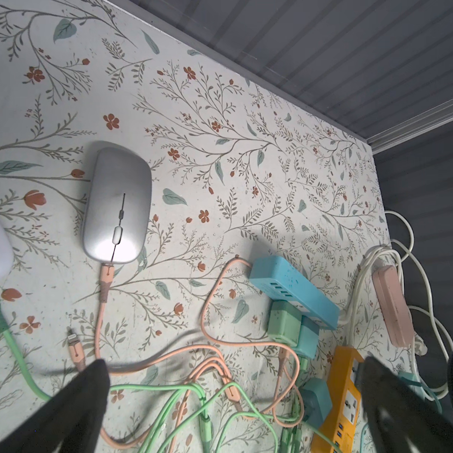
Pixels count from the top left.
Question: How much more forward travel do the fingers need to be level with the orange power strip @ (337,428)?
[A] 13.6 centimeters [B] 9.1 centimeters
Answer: A

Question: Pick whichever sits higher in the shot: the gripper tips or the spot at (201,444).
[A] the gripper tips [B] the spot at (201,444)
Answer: A

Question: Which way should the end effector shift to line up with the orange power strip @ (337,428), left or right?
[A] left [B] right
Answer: B

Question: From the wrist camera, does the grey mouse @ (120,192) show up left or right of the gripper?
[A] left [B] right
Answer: A

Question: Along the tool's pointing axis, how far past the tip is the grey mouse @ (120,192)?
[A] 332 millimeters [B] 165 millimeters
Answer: B

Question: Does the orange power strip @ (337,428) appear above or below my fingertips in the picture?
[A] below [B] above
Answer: A

